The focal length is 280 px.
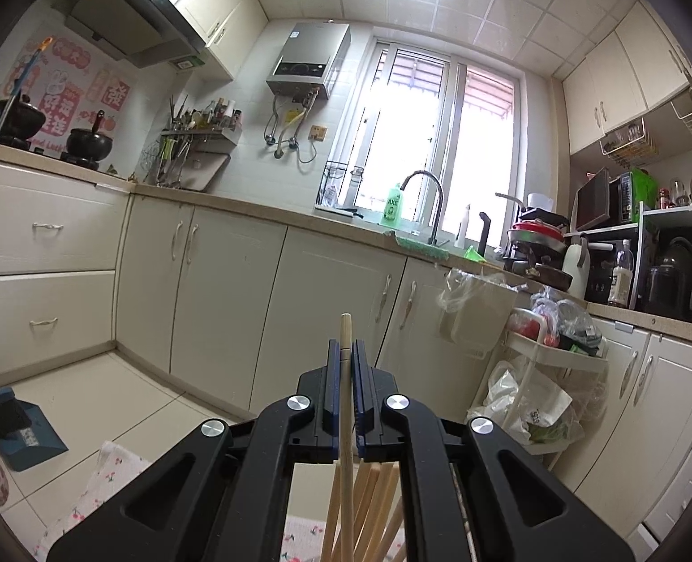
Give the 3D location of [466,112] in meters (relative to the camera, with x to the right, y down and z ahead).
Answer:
(0.775, -1.066, 1.394)

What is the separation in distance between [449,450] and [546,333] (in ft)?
2.156

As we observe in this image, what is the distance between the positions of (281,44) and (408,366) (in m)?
2.037

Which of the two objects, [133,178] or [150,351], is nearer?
[150,351]

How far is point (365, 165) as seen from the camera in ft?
4.730

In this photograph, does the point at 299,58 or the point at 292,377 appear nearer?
the point at 292,377

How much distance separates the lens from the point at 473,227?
54.30 inches

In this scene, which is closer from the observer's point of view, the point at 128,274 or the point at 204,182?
the point at 128,274

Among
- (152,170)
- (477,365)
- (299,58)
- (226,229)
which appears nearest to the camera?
(477,365)

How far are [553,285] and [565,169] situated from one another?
3.142ft

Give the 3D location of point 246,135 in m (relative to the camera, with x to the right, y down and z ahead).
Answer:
(-0.576, -0.847, 1.366)

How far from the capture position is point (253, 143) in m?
1.367

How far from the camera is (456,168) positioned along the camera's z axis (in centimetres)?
141.3

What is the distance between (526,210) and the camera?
1.112m

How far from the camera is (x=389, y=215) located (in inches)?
53.51

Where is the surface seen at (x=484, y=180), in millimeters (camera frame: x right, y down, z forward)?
(815, -588, 1399)

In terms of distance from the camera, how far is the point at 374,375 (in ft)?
0.320

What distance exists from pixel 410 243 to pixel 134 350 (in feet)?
3.942

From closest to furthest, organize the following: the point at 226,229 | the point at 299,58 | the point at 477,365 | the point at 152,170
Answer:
the point at 477,365 < the point at 226,229 < the point at 299,58 < the point at 152,170

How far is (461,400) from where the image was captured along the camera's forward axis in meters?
0.774

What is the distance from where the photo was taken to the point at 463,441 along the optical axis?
6.5 centimetres

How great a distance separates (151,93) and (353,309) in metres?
1.807

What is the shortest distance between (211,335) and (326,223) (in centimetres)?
55.4
